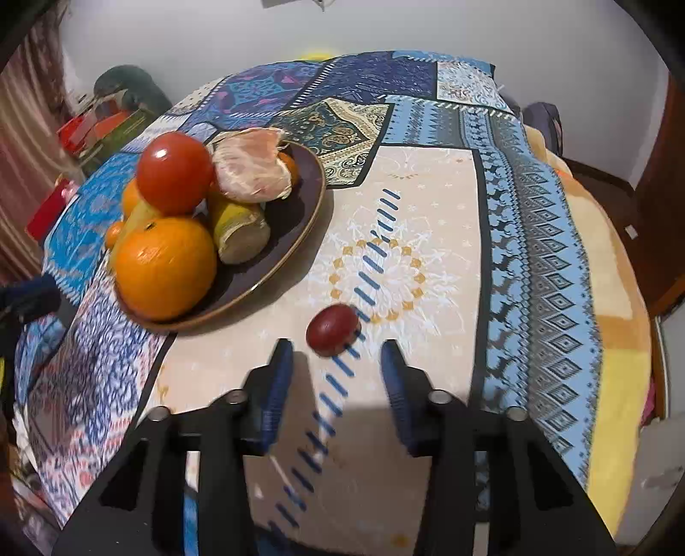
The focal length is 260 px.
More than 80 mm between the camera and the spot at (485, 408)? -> yep
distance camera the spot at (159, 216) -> 129 mm
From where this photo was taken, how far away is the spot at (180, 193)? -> 119 mm
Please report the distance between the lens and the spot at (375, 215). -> 169 mm
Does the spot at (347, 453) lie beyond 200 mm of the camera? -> nope
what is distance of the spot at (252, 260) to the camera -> 156 mm
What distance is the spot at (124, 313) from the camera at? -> 144 mm
